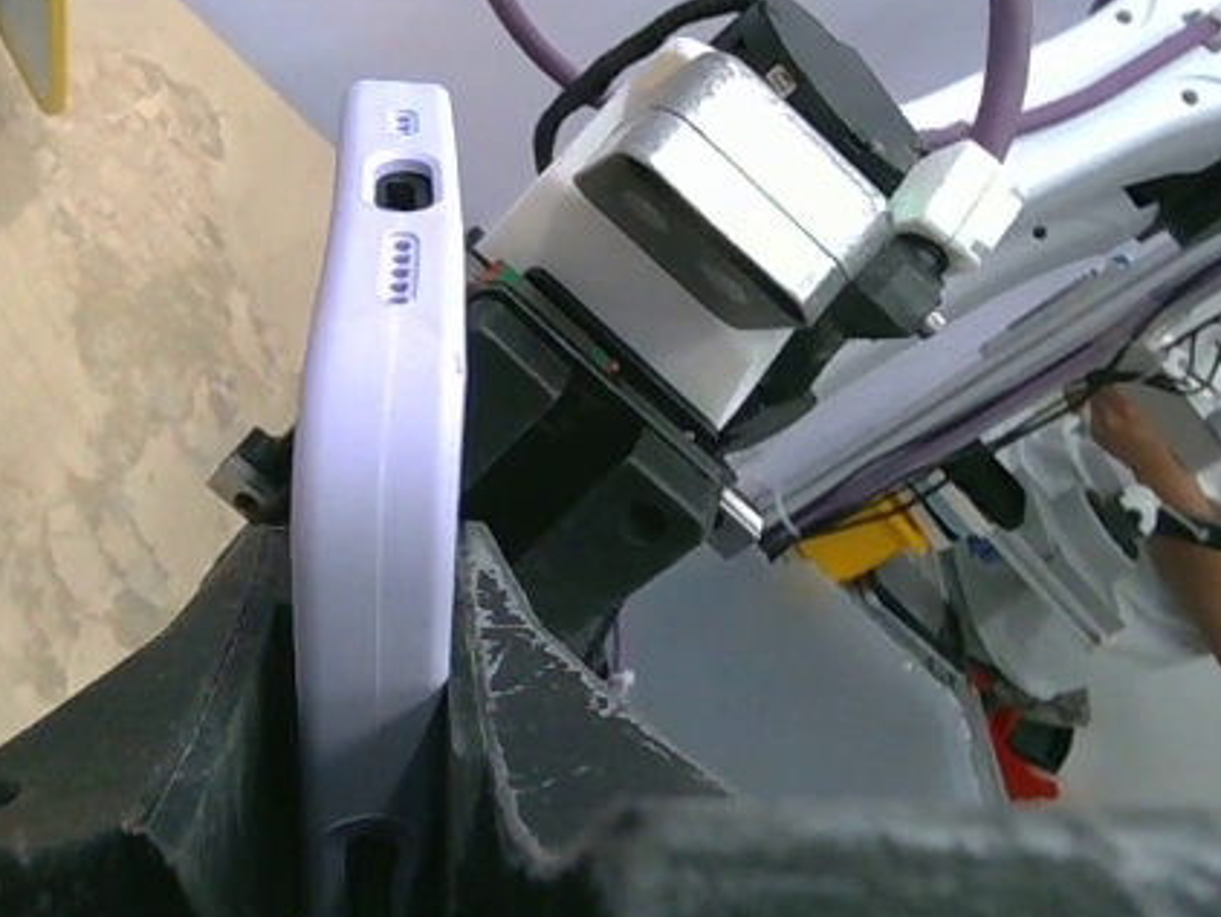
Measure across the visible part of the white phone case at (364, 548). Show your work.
True size ≈ 1.2 cm
Edge pixels: (294, 545), (456, 553)
Apparent size = sqrt((456 - 294)^2 + (553 - 545)^2) = 162 px
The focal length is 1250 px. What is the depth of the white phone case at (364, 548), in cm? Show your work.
Distance from the camera = focal length * true size / apparent size = 1250 * 1.2 / 162 = 9.3 cm
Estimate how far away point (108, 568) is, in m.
0.45
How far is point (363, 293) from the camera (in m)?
0.10
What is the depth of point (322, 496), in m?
0.09
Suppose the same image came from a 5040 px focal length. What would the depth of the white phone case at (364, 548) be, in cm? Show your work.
Distance from the camera = focal length * true size / apparent size = 5040 * 1.2 / 162 = 37.3 cm
